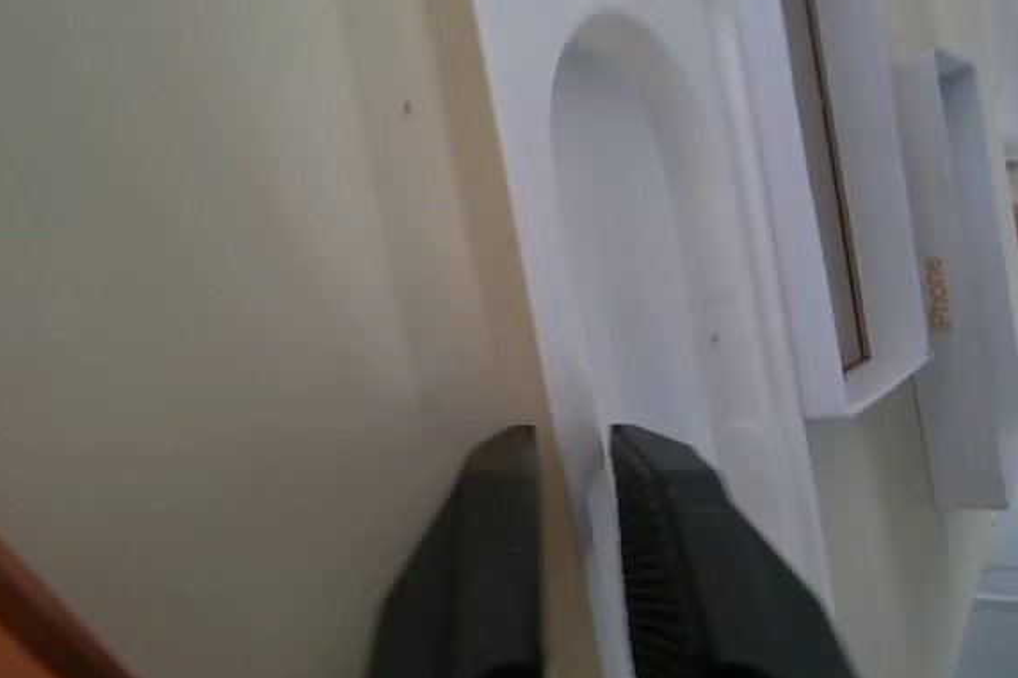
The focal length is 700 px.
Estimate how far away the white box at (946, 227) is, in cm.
28.5
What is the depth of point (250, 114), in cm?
8.1
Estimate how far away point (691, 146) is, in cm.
13.9
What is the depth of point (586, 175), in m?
0.118
